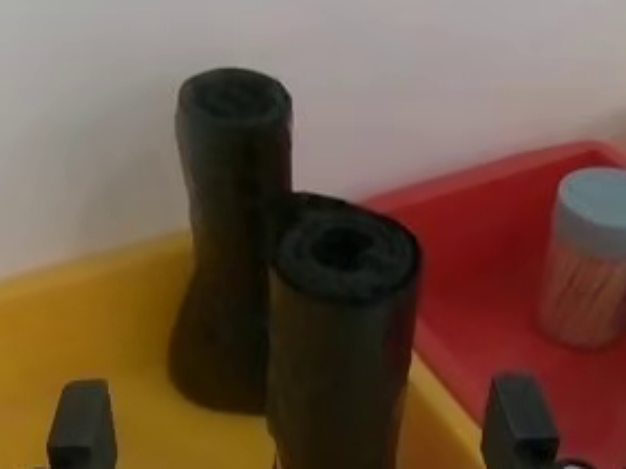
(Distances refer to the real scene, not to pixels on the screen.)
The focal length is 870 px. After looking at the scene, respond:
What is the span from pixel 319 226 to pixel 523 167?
0.806ft

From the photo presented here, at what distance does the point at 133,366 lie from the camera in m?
0.43

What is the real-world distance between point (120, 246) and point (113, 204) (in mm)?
24

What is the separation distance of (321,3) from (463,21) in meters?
0.08

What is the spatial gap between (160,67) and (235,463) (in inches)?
6.93

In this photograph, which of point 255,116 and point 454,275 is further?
point 454,275

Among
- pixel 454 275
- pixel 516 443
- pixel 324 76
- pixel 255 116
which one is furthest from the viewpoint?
pixel 454 275

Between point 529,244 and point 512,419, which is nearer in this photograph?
point 512,419

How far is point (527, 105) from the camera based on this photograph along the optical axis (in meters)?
0.49

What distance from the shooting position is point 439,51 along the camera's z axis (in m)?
0.44

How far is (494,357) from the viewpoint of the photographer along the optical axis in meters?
0.46

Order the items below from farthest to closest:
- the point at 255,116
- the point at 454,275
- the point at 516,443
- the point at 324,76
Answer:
the point at 454,275 → the point at 324,76 → the point at 255,116 → the point at 516,443

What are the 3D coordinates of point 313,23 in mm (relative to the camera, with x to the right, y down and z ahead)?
(0, -93, 397)

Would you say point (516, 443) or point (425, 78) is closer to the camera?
point (516, 443)

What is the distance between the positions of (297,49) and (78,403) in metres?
0.27

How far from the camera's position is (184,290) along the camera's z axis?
422mm

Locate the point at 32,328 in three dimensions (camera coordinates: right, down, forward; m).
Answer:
(-0.130, 0.043, 0.394)

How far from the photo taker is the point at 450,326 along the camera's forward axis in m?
0.47

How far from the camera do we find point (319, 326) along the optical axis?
9.73 inches

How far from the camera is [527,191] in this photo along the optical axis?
0.49 metres

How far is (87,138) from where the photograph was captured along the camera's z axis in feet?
1.21

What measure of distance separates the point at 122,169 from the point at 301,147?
8.9cm

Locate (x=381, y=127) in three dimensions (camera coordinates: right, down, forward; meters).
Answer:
(0.034, -0.053, 0.446)
